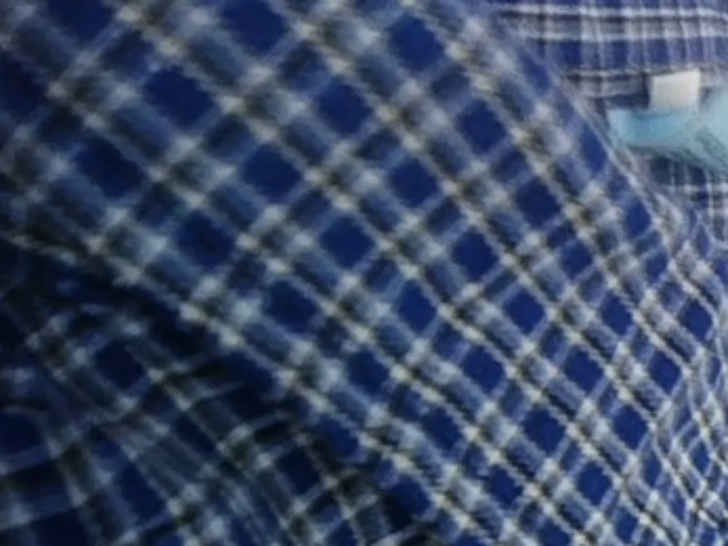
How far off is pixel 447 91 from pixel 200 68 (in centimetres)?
3.2

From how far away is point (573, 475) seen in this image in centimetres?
10.3

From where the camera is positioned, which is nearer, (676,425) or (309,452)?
(309,452)

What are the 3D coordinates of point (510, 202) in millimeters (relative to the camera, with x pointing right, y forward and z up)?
(20, 96, 10)

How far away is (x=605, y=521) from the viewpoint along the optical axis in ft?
0.346

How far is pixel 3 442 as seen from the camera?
0.067 metres

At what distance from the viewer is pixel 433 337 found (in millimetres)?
93

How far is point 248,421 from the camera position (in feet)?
0.282

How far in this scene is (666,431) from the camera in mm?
112

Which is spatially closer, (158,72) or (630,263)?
(158,72)

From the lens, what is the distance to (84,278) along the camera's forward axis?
0.253 feet

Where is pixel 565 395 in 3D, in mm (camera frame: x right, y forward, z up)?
(30, 102, -18)

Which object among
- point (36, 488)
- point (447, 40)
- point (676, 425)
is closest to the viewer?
point (36, 488)

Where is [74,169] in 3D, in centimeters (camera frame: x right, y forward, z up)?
(-3.2, 7.4, 1.2)

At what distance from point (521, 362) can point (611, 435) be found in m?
0.022

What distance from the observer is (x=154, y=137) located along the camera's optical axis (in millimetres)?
76

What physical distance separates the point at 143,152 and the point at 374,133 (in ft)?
0.093

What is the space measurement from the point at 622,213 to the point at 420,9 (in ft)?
0.144

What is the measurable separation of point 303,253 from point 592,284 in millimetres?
46

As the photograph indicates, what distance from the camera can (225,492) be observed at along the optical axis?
0.262ft

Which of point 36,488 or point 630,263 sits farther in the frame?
point 630,263

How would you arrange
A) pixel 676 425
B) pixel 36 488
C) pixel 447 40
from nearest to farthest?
pixel 36 488 < pixel 447 40 < pixel 676 425

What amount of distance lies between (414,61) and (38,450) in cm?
6.5
